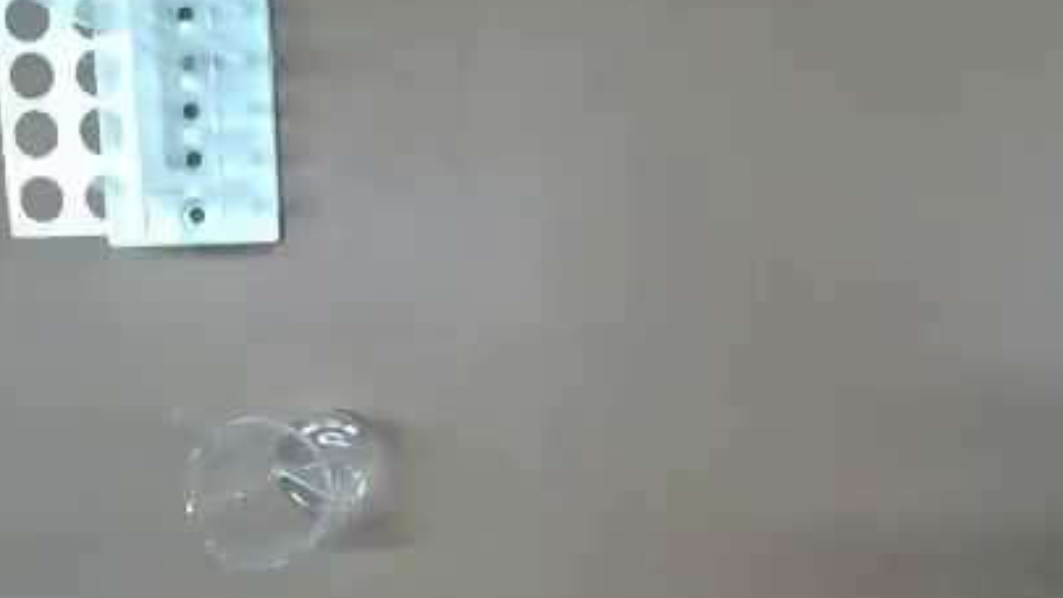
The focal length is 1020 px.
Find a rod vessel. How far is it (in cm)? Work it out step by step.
Pixel: (279, 489)
Opposite edges: (187, 498), (383, 484)
Span in pixels = sqrt((383 - 187)^2 + (498 - 484)^2) = 196 px
Physical span: about 12.3 cm
Distance = focal length * physical span / span in pixels = 1020 * 12.3 / 196 = 64.0 cm
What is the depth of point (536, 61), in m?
0.59
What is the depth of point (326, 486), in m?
0.61
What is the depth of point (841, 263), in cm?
59.9
